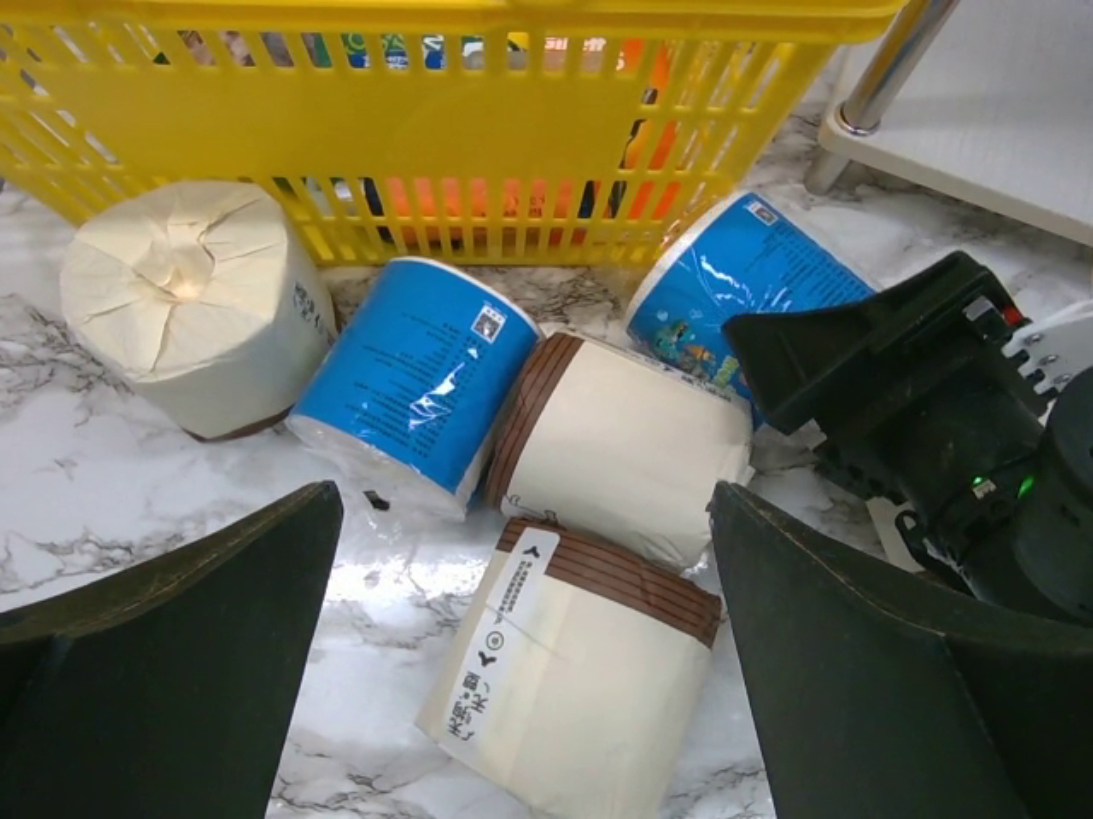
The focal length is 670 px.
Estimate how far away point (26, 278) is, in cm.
44.2
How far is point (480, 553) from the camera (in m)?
0.398
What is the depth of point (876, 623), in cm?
7.6
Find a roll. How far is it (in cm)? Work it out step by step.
Position in the image: (617, 444)
Opposite edges: (599, 534), (655, 360)
Size in pixels = √((655 − 599)² + (534 − 360)²) = 183 px
True size ≈ 8.9 cm
Distance from the camera = focal length × true size / size in pixels = 670 × 8.9 / 183 = 32.6 cm
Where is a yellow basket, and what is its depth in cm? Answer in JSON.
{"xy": [518, 132], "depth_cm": 31.5}
